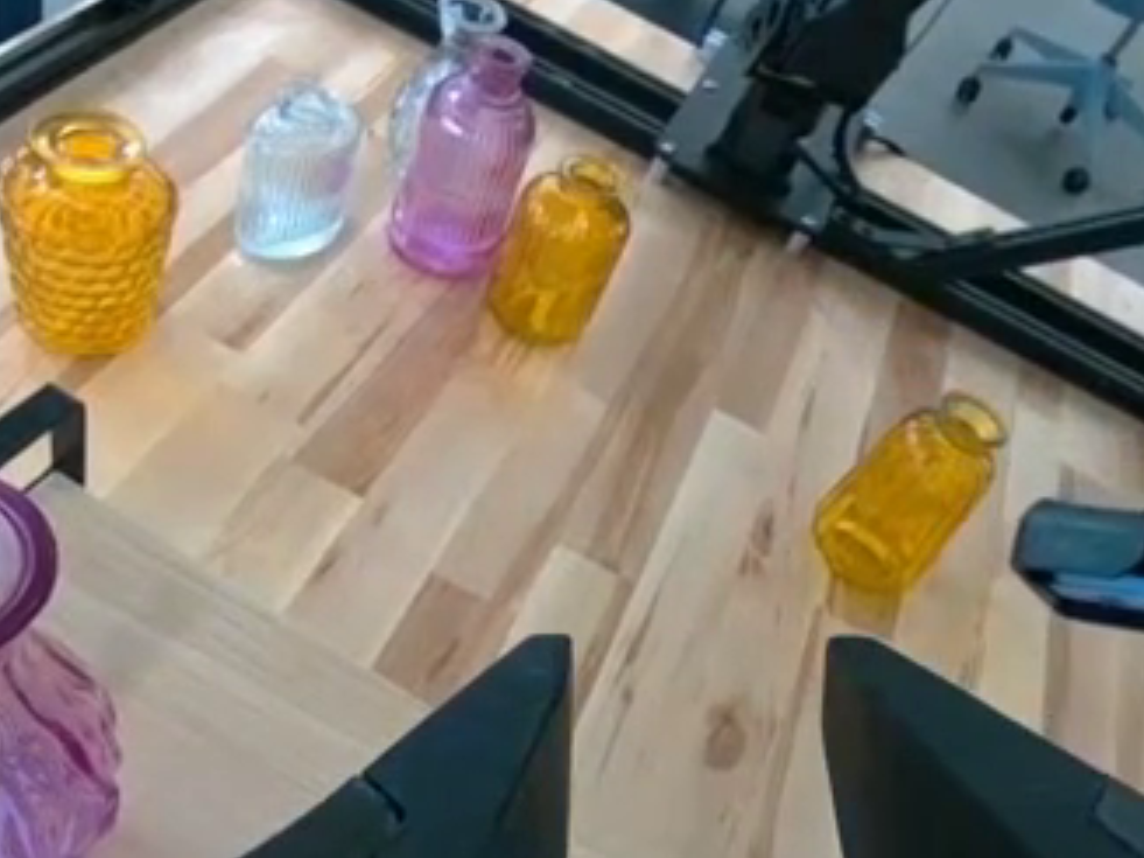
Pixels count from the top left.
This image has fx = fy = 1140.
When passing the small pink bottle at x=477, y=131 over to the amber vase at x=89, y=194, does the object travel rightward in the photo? no
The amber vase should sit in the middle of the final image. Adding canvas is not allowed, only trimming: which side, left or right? right
